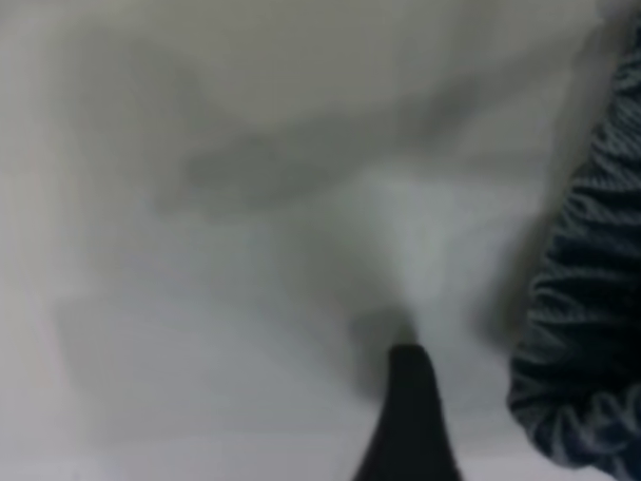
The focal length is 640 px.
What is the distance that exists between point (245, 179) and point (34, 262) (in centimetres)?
4.1

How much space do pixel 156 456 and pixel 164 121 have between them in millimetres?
71

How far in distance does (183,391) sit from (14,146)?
56mm

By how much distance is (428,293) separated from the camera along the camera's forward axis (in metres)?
0.124

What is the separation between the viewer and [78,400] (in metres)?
0.130

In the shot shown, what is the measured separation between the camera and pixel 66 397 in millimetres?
130

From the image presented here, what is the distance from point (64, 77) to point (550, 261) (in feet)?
0.291

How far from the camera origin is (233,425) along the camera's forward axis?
0.134 metres

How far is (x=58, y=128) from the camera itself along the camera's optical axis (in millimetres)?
109

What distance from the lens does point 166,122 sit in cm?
10.9

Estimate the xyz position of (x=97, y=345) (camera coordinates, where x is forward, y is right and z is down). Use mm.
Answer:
(125, -43, 20)

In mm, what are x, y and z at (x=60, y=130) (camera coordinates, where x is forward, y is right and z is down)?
(109, -43, -18)

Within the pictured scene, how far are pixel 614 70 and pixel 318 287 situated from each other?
0.064 m

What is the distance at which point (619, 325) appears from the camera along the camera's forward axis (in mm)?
111

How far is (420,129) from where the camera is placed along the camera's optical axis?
111mm

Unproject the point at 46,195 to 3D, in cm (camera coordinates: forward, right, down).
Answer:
(11.3, -4.7, -0.8)

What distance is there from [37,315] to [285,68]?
65 millimetres

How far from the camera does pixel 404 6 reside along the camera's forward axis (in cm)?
10.3
